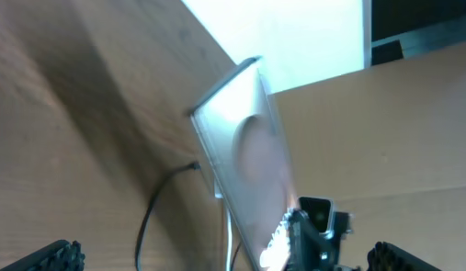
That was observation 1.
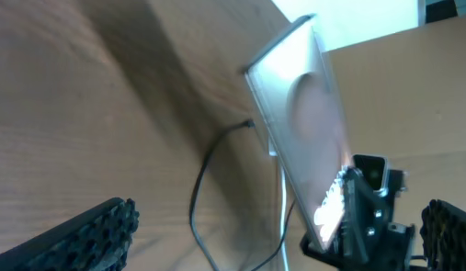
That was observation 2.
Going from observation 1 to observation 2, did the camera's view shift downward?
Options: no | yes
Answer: yes
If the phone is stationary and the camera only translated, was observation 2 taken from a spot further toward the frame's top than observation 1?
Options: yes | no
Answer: no
